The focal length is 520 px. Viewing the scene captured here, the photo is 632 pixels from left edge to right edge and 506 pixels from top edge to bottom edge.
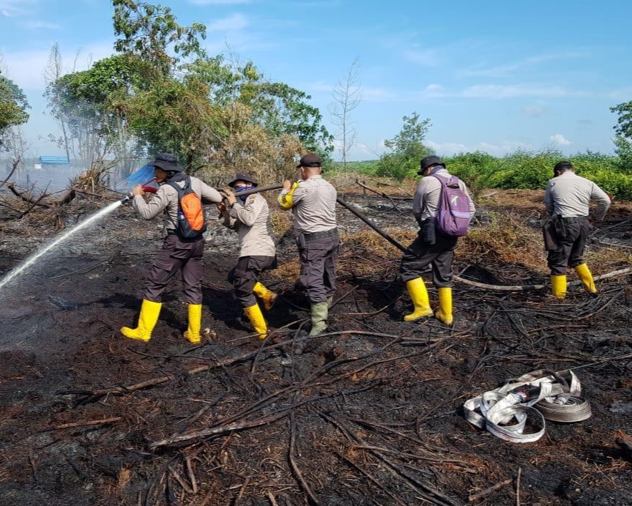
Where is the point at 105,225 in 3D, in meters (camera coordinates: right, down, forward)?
(-4.48, -0.58, 11.06)

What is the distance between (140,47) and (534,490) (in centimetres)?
2066

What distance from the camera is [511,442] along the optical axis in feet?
11.6

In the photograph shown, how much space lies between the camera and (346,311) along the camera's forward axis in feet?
21.3

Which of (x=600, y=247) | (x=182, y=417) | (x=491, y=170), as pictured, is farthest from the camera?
(x=491, y=170)

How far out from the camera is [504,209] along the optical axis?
549 inches

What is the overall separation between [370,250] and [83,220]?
6.57m

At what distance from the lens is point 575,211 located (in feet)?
22.0

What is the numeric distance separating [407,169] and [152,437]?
71.1ft

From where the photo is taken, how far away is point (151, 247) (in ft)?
31.4

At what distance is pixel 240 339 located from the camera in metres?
5.37

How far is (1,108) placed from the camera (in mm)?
17061

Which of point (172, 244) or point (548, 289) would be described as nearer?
point (172, 244)

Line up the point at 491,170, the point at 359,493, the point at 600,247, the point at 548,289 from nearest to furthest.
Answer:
the point at 359,493, the point at 548,289, the point at 600,247, the point at 491,170

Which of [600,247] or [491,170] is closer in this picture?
[600,247]

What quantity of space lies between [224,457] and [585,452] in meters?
2.31

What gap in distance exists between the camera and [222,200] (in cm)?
560

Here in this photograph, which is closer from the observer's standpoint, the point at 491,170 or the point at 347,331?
the point at 347,331

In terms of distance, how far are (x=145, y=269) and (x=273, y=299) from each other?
8.98 feet

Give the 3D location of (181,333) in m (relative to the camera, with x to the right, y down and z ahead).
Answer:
(-1.49, 0.89, 5.75)

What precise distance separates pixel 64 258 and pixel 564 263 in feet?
24.9

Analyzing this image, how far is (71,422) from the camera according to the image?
3.69 metres

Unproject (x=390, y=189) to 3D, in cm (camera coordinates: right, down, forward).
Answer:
(259, -221, 1822)
